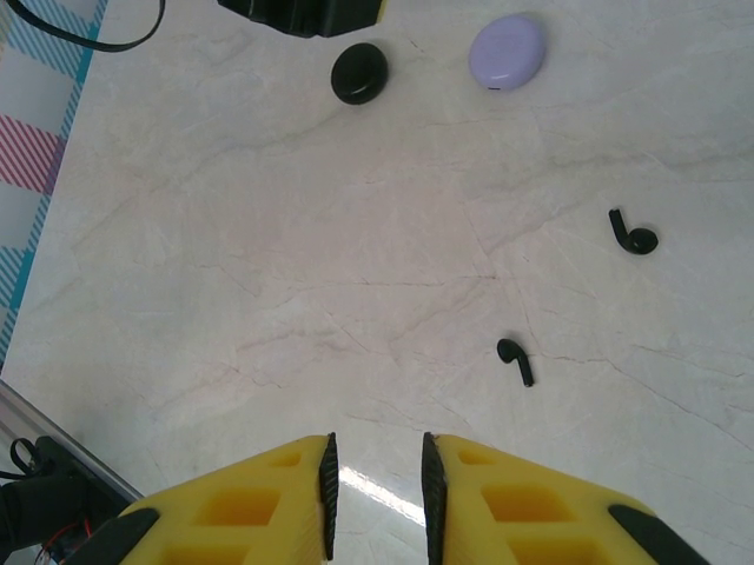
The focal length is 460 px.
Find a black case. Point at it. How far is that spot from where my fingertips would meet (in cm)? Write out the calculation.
Where the fingertips would meet: at (378, 458), depth: about 9.3 cm
Black case: at (359, 72), depth: about 36.5 cm
Forward = object depth - fingertip depth = 36.5 - 9.3 = 27.2 cm
Right of the fingertips: about -1.1 cm
Down from the fingertips: about -20.3 cm
Total distance = sqrt(forward^2 + right^2 + down^2) = sqrt(27.2^2 + (-1.1)^2 + (-20.3)^2) = 34.0 cm
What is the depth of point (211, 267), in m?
0.44
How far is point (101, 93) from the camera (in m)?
0.60
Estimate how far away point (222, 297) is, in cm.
43.0
